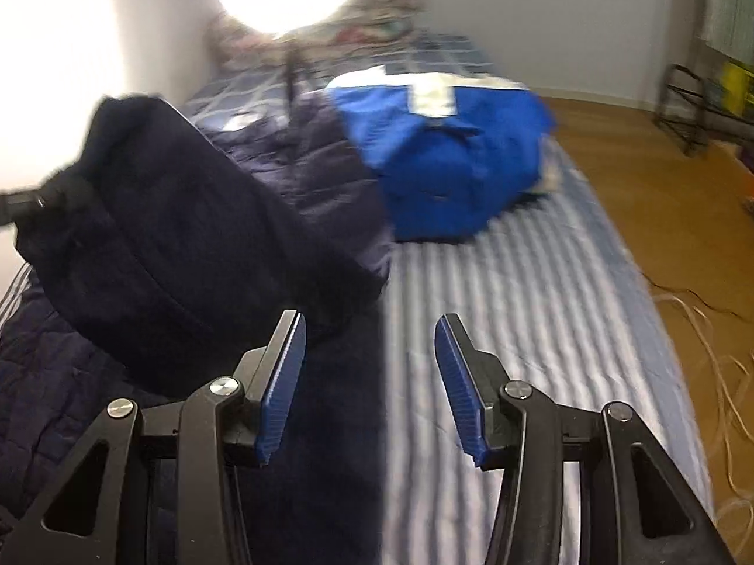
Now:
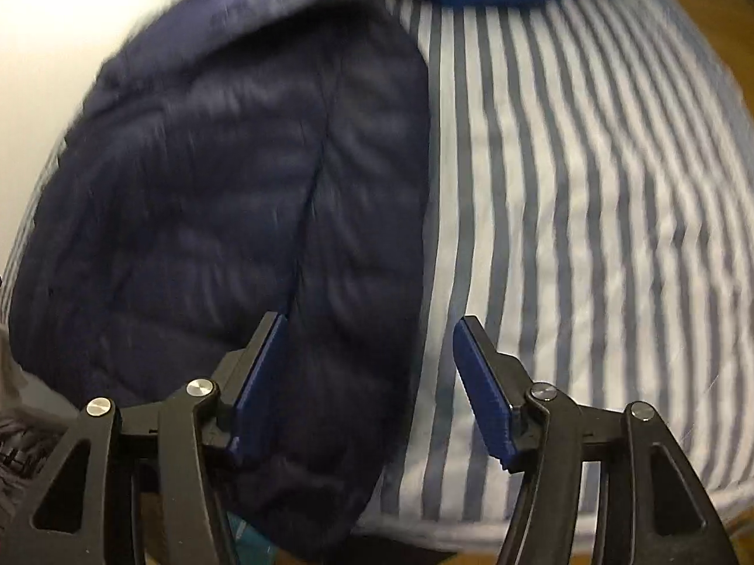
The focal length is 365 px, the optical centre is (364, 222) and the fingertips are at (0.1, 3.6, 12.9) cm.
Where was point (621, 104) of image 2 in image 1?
[533, 327]
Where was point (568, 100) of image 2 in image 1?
[490, 332]
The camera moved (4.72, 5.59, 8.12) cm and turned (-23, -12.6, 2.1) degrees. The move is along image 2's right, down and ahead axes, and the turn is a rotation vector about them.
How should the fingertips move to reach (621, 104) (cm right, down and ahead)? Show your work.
In image 1: (533, 327)
Lens distortion: too large to triangulate
Depth ≈ 20.8 cm
Right of the camera ≈ 18.8 cm
Down from the camera ≈ -8.7 cm
From the fingertips = (right, down, depth) - fingertips = (18.8, -8.7, 20.8) - (0.1, 3.6, 12.9) = (18.7, -12.3, 7.9) cm
Would the fingertips close on that exact spot? no
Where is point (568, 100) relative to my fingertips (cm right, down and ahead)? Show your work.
In image 1: (490, 332)
Lens distortion: too large to triangulate
Depth ≈ 22.4 cm
Right of the camera ≈ 14.8 cm
Down from the camera ≈ -8.9 cm
From the fingertips = (right, down, depth) - fingertips = (14.8, -8.9, 22.4) - (0.1, 3.6, 12.9) = (14.7, -12.5, 9.5) cm
Would the fingertips close on that exact spot? no
